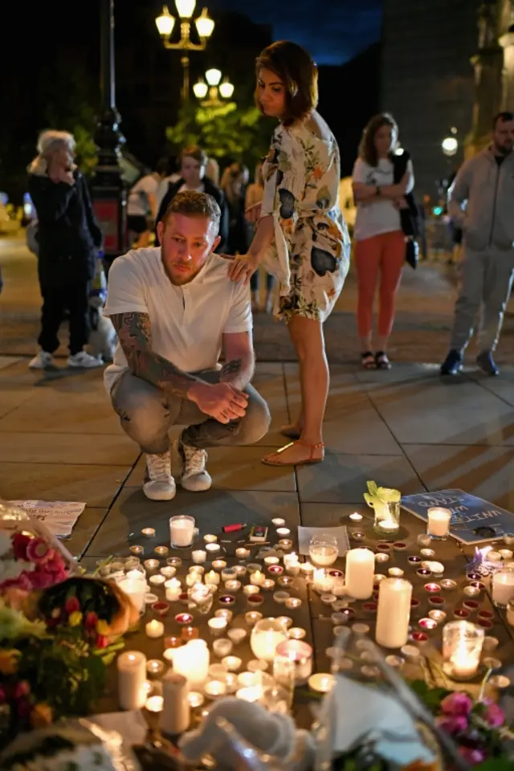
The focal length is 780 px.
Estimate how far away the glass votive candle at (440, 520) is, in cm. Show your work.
Edges: (439, 507), (439, 538)
True size ≈ 11.8 cm
Size in pixels = 538 − 507 = 31 px
Distance = focal length × true size / size in pixels = 780 × 11.8 / 31 = 296.9 cm
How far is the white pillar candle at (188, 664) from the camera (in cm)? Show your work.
Edges: (192, 639), (192, 688)
True size ≈ 12.3 cm
Size in pixels = 688 − 639 = 49 px
Distance = focal length × true size / size in pixels = 780 × 12.3 / 49 = 195.8 cm
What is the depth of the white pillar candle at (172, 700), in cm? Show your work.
Edges: (177, 673), (173, 736)
True size ≈ 14.3 cm
Size in pixels = √((177 − 173)² + (736 − 673)²) = 63 px
Distance = focal length × true size / size in pixels = 780 × 14.3 / 63 = 177.0 cm
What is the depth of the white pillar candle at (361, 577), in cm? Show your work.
Edges: (361, 548), (358, 599)
True size ≈ 16.3 cm
Size in pixels = √((361 − 358)² + (599 − 548)²) = 51 px
Distance = focal length × true size / size in pixels = 780 × 16.3 / 51 = 249.3 cm
